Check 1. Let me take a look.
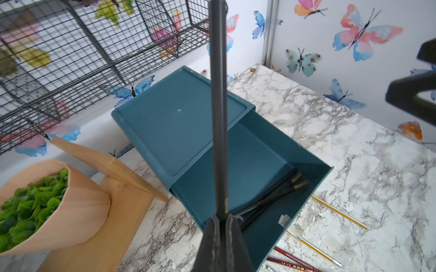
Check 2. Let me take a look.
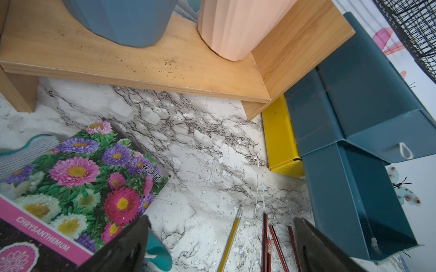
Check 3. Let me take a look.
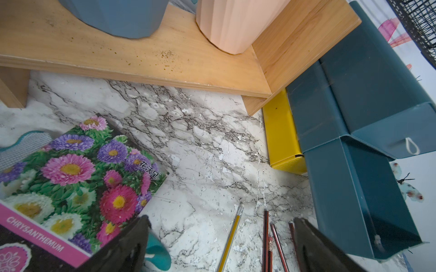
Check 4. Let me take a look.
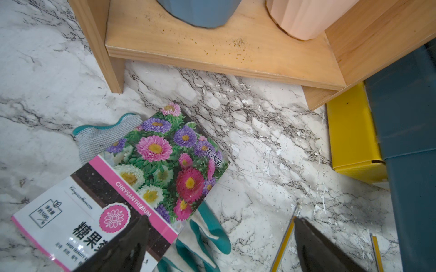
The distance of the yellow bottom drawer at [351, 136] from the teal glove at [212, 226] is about 27.2 centimetres.
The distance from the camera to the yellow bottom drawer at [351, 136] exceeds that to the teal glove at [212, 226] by 8.9 centimetres.
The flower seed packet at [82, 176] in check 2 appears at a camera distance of 15.9 centimetres.
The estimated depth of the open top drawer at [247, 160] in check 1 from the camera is 28.4 centimetres.
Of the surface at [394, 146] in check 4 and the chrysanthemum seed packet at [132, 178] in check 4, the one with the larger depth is the surface at [394, 146] in check 4.
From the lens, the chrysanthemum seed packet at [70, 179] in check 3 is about 15.0 centimetres away.
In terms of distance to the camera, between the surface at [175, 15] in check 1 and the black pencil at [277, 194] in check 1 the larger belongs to the surface at [175, 15] in check 1.
